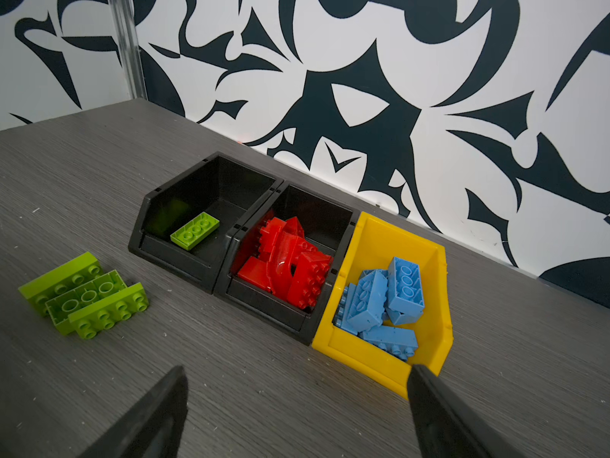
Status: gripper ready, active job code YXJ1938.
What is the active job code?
YXJ1938
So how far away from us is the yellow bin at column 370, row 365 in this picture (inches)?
9.9 in
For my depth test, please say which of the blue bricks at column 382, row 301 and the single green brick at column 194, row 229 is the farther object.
the single green brick
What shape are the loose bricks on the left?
They are rectangular blocks with round studs.
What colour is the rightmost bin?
Yellow
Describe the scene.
Three open bins sit side by side on a dark wood-grain surface, holding toy bricks sorted by colour. A few more bricks lie loose on the left. Behind them is a wall with a bold black and white pattern, and two dark gripper fingers show at the bottom.
